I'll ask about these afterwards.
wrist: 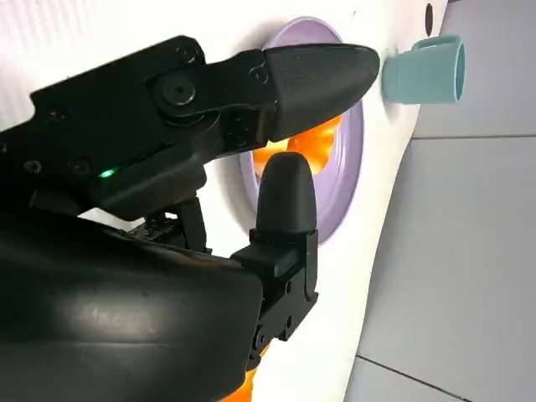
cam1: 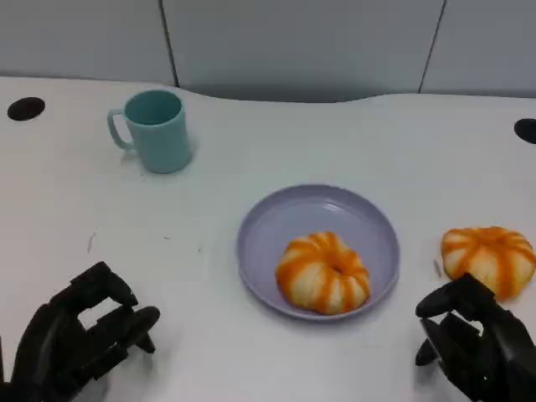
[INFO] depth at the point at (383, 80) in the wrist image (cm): 35.9
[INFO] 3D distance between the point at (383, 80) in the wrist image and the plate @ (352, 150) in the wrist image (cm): 12.1
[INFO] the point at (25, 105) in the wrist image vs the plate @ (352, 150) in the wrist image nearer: point at (25, 105) in the wrist image
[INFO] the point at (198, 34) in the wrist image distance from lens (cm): 16.7
